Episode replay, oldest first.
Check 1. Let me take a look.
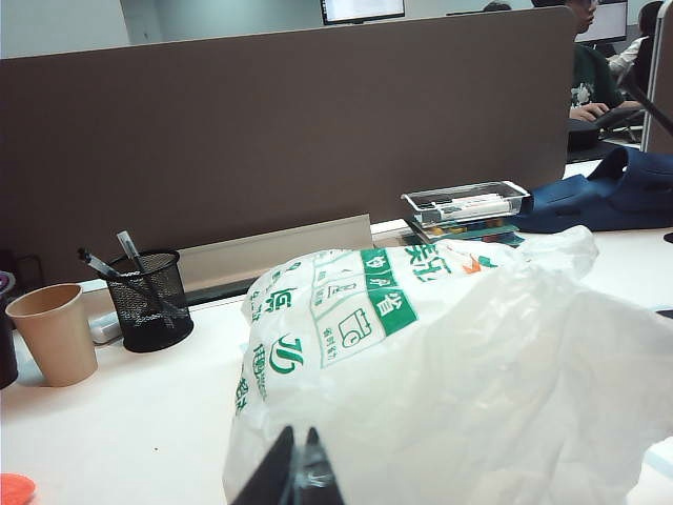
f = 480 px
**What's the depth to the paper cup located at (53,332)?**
49.0 cm

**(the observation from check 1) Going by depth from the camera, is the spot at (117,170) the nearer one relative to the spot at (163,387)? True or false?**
False

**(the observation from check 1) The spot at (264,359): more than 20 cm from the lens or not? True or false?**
True

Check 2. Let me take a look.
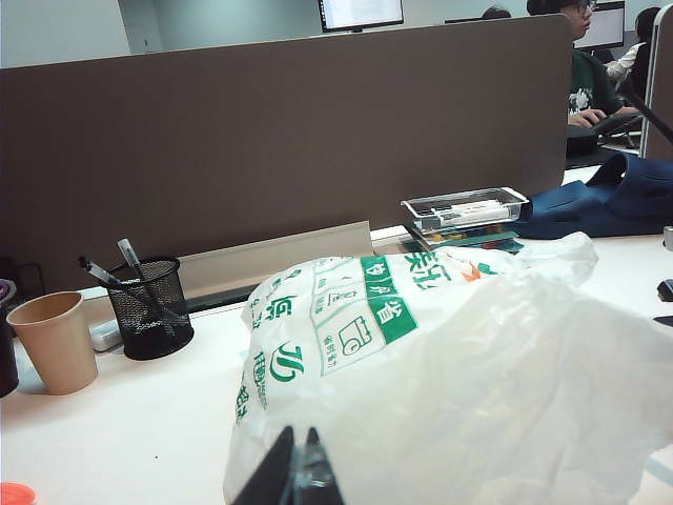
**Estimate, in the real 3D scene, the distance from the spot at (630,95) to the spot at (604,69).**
144.9 cm

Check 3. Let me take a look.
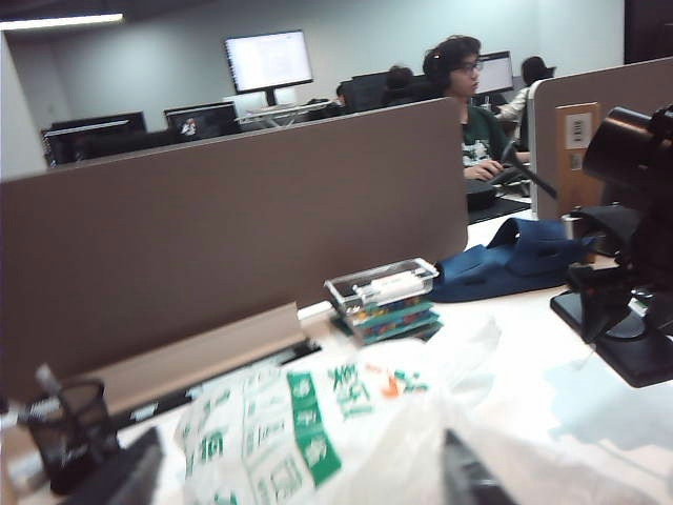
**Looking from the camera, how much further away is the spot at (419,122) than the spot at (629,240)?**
47.3 cm

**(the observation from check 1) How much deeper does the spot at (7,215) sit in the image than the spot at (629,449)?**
40.4 cm

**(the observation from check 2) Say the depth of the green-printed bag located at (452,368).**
27.1 cm

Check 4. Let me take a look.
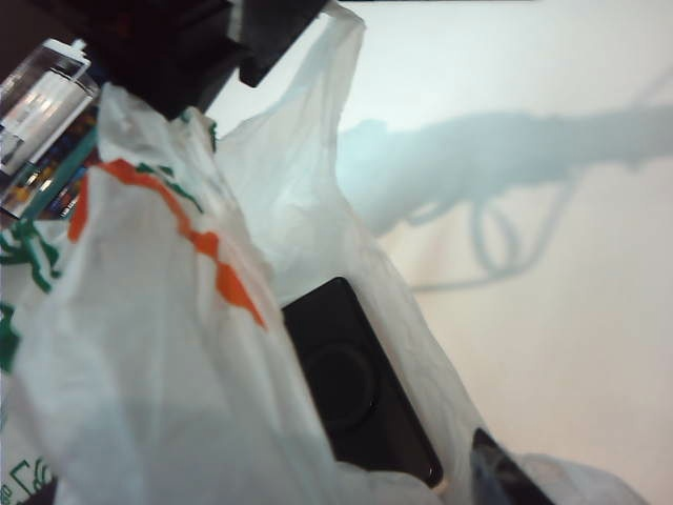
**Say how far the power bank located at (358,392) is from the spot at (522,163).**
19.4 cm

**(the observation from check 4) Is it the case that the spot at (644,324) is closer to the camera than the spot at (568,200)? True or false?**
True

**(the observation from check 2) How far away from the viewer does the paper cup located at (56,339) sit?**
49.1 cm

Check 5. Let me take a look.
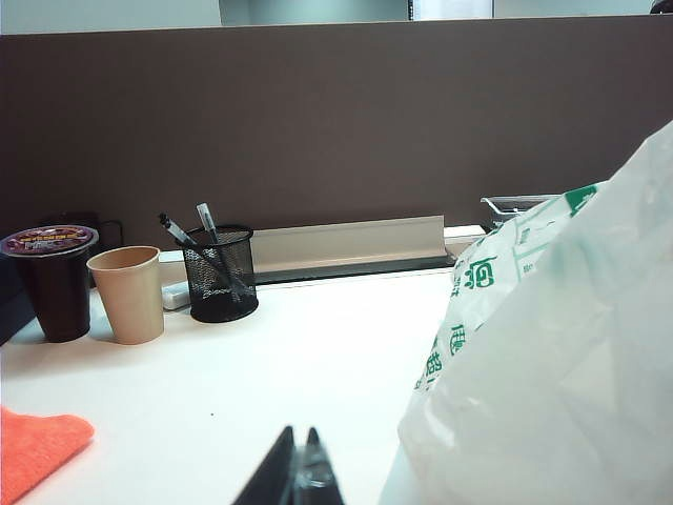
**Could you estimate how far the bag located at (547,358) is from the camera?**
24.0 cm

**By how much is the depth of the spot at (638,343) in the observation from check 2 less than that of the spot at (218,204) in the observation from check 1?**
51.5 cm

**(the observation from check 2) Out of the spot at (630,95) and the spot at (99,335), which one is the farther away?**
The spot at (630,95)

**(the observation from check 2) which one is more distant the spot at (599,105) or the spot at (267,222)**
The spot at (599,105)

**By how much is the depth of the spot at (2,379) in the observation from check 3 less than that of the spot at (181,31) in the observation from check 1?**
380.2 cm

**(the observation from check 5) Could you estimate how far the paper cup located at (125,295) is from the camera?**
50.4 cm

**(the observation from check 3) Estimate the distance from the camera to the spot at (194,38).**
449.7 cm

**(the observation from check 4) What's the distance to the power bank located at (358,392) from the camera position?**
29.0 cm

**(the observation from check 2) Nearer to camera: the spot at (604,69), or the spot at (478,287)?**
The spot at (478,287)

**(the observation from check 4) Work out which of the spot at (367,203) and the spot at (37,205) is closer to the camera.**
The spot at (367,203)

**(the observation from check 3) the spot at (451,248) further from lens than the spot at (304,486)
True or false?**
True

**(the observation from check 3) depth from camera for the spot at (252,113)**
413.6 cm

